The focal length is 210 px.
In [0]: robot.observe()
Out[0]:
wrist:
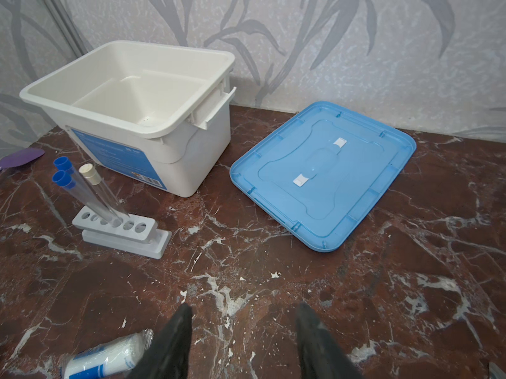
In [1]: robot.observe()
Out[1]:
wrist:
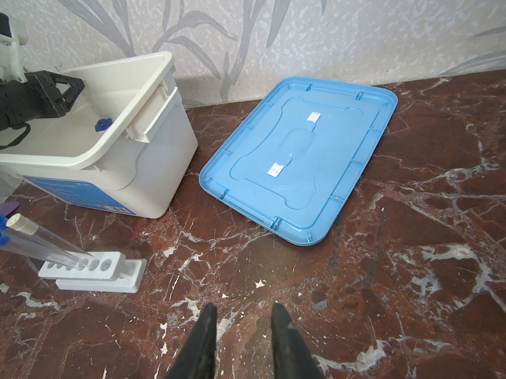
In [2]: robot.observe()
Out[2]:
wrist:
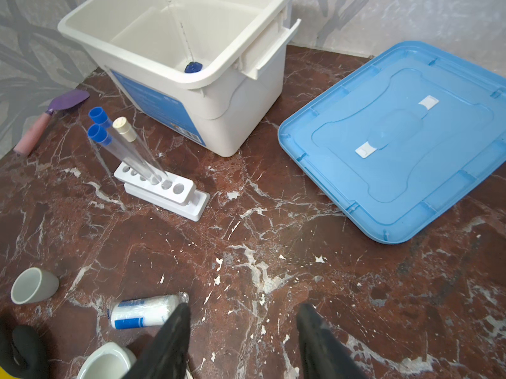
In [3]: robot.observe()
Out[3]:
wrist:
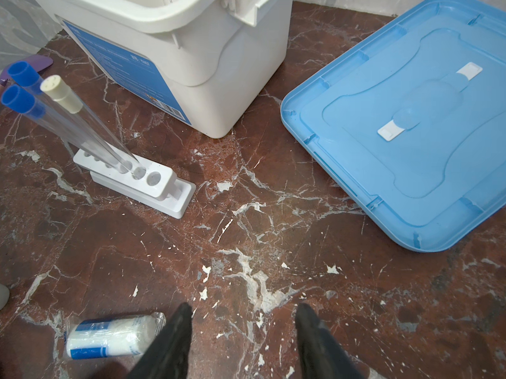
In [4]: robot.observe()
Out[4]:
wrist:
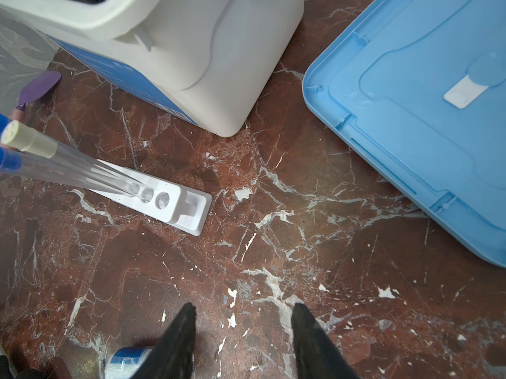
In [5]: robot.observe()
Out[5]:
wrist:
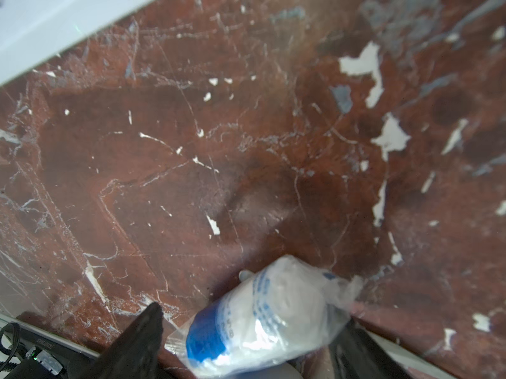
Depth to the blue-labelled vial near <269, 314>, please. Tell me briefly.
That's 77 mm.

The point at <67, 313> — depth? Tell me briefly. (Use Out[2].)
That's 300 mm.

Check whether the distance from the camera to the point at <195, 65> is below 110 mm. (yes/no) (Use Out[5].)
yes

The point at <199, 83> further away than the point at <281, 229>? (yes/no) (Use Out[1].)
yes

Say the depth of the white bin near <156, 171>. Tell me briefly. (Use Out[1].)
It's about 342 mm away.

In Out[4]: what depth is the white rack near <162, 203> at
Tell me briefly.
That's 220 mm.

